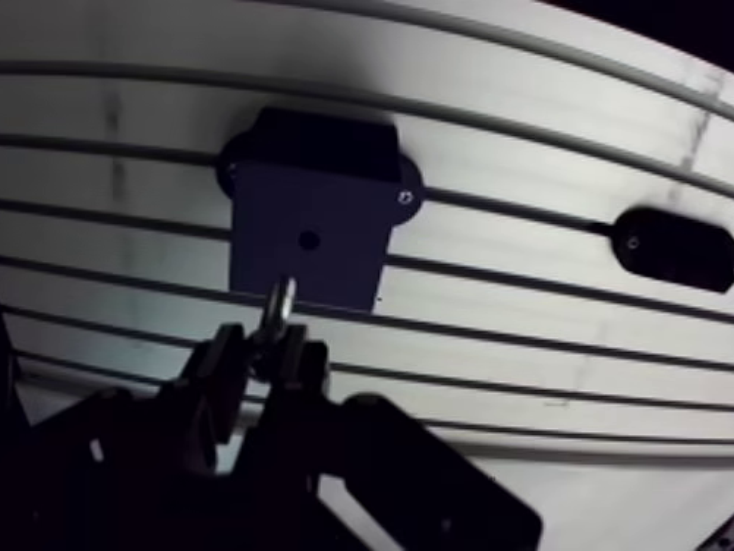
Compared with pixel x=119, y=34, pixel x=529, y=233 is farther from the lens by 7.2 cm.
Compared with pixel x=601, y=210, pixel x=728, y=465 is farther from the lens by 15.7 cm.
A string stretched from pixel x=601, y=210 to pixel x=13, y=145 would measure 37.7 cm.
